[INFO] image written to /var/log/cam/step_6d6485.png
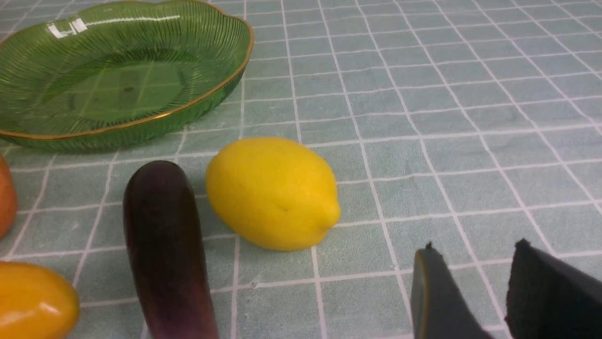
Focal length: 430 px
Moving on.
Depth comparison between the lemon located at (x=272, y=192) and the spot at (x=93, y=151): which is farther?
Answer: the spot at (x=93, y=151)
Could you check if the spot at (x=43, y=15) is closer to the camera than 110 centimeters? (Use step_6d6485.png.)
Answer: yes
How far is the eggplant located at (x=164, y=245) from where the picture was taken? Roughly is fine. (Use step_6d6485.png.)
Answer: 22 centimeters
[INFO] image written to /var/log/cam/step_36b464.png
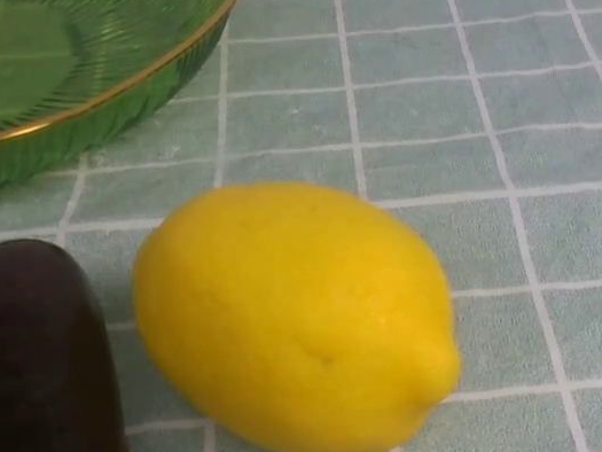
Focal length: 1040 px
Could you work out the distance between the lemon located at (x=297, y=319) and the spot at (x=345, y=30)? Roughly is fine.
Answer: 23 centimeters
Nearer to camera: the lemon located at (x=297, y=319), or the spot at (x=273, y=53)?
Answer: the lemon located at (x=297, y=319)
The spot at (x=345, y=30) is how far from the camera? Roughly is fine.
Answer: 43 centimeters
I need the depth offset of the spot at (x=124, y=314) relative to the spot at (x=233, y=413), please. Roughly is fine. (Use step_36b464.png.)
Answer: 7 centimeters
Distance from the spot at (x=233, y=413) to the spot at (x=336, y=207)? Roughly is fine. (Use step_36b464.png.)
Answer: 6 centimeters
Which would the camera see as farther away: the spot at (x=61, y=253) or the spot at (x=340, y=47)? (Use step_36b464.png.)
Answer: the spot at (x=340, y=47)
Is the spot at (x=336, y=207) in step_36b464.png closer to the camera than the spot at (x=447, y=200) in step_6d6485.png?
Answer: yes
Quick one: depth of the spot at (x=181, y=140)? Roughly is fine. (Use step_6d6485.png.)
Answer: 36 centimeters
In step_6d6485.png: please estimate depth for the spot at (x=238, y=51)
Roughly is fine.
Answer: 41 centimeters
